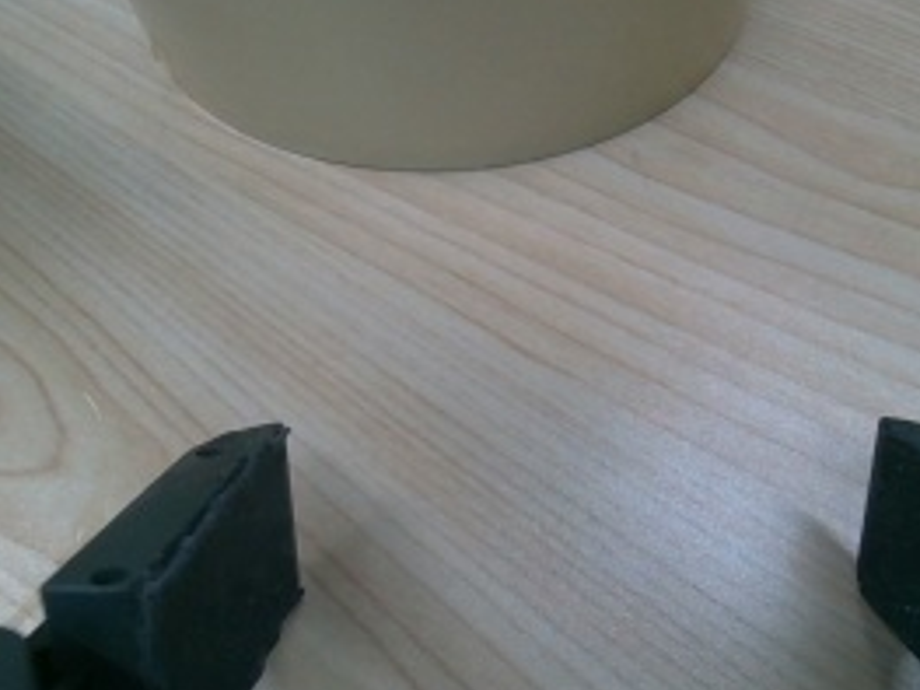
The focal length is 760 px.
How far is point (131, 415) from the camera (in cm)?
11.5
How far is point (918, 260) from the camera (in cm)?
13.0
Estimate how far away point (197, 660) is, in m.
0.063
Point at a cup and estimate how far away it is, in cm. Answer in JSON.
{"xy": [376, 78], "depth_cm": 12.2}
